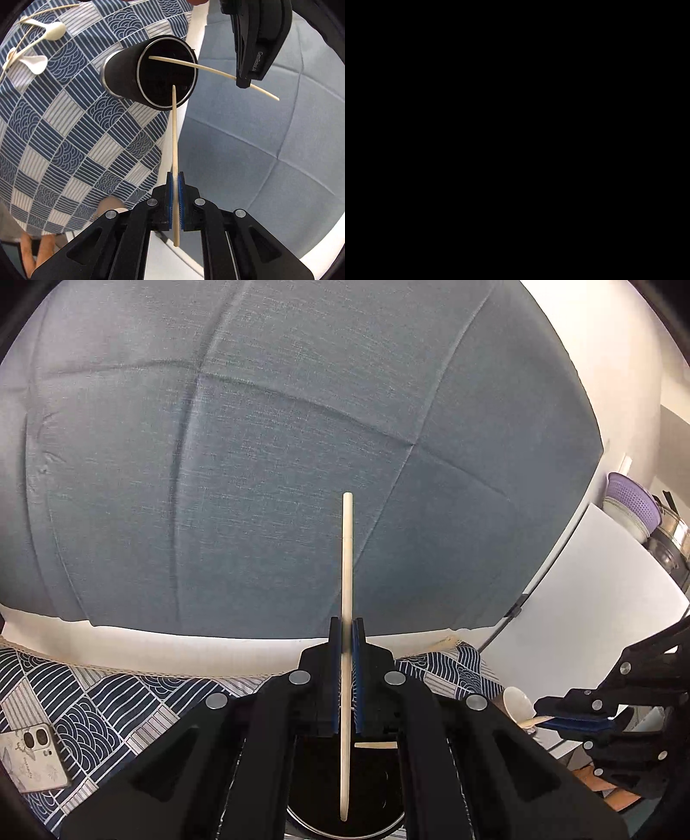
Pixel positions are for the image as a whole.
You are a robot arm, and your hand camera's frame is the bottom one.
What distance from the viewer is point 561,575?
0.579 meters

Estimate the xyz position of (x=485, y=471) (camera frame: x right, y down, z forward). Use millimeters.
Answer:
(181, -116, 295)

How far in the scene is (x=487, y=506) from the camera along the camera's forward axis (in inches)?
13.35

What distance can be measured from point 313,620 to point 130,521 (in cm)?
26.3

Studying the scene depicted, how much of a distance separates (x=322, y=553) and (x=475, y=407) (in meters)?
0.243

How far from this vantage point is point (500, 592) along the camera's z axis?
55.2 cm

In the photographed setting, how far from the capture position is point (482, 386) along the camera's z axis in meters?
0.220

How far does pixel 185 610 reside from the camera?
0.272 metres

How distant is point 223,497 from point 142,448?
8.6 centimetres

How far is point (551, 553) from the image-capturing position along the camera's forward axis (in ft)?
1.926

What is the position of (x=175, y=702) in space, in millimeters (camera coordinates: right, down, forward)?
(-193, 163, 227)

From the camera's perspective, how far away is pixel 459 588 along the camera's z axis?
453mm

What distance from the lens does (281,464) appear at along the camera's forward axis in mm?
210

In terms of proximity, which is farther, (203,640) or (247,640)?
(247,640)

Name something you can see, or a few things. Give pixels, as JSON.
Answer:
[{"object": "black cup", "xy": [345, 828]}, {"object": "phone", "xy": [32, 759]}]

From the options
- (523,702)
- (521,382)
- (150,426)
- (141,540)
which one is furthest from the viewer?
(523,702)

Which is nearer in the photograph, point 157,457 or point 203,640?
point 157,457

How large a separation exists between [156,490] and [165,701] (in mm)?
229
